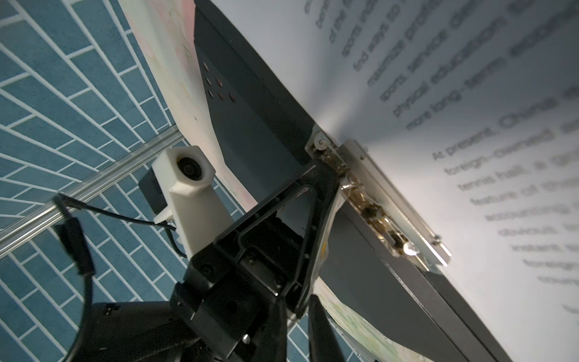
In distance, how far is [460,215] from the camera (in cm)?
7.6

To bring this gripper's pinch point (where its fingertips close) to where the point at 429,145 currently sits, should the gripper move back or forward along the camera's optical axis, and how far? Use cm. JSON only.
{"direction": "back", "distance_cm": 2.6}

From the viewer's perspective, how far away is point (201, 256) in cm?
11.7

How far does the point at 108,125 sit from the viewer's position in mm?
423

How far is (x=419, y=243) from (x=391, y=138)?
55 millimetres

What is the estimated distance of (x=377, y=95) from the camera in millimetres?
72

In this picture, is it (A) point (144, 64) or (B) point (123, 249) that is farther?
(B) point (123, 249)

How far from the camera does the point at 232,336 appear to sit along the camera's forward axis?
0.100 metres

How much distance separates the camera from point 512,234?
6.7cm

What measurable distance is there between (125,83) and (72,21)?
0.124m

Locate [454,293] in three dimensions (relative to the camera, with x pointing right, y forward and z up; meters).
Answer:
(0.086, 0.108, -0.052)

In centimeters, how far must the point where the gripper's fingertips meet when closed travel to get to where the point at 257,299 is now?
3.1

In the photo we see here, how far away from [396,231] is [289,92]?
0.090 m

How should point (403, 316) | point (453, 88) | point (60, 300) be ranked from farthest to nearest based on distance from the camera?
point (60, 300) > point (403, 316) > point (453, 88)

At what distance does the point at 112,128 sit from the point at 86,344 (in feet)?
1.535

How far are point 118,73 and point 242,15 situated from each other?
1.296 ft

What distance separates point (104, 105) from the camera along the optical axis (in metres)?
0.379

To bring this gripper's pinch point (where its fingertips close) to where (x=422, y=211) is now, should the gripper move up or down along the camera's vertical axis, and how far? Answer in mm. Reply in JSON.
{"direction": "up", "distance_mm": 41}

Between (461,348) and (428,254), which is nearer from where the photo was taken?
(428,254)

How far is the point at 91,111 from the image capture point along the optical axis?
0.371 meters

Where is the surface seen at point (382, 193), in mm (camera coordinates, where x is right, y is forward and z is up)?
(42, 96, -2)

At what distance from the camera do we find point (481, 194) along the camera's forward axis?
0.066 m

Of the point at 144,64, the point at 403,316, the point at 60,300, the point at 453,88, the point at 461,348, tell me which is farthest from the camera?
the point at 60,300

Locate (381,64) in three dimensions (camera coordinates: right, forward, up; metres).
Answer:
(0.028, 0.064, 0.037)

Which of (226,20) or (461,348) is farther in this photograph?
(461,348)

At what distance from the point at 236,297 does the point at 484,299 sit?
12.3 cm

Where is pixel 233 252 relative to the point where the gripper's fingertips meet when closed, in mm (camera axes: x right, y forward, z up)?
(-35, 29, 14)
